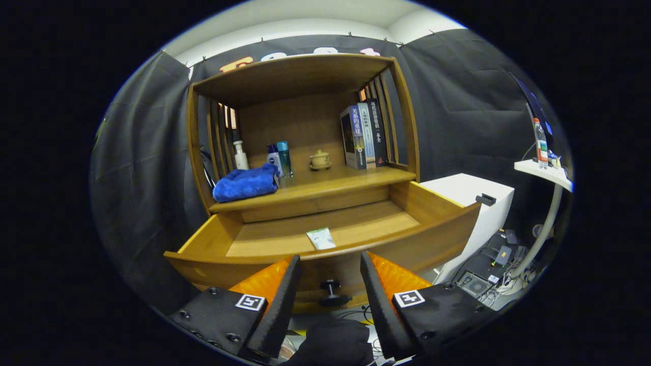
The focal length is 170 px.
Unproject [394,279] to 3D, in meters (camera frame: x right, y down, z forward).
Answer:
(0.044, 0.070, 0.091)

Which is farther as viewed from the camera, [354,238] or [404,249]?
[354,238]

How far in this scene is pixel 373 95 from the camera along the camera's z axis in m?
0.508

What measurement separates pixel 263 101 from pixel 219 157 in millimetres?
357

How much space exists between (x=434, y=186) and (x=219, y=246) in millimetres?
800

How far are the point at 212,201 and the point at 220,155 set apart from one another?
193 mm

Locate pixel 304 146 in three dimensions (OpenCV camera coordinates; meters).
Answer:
(-0.110, -0.215, 0.698)

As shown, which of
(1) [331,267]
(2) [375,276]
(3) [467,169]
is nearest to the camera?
(2) [375,276]

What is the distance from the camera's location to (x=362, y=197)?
50.4 cm

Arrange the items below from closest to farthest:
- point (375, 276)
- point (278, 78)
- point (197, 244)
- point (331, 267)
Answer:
1. point (375, 276)
2. point (331, 267)
3. point (197, 244)
4. point (278, 78)

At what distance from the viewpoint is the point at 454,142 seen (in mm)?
921

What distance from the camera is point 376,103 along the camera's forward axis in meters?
0.491

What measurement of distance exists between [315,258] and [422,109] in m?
1.418

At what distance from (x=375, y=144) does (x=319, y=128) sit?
0.928 ft

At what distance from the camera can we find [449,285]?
0.061 meters

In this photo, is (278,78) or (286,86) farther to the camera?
(286,86)

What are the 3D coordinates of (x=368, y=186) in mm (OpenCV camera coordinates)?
(92, -8, 384)

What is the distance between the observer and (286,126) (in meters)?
0.662

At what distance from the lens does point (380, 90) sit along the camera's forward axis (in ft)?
1.520

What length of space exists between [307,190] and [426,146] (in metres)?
1.160

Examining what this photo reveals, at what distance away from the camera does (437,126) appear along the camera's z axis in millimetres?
1012

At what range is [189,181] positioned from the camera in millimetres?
877
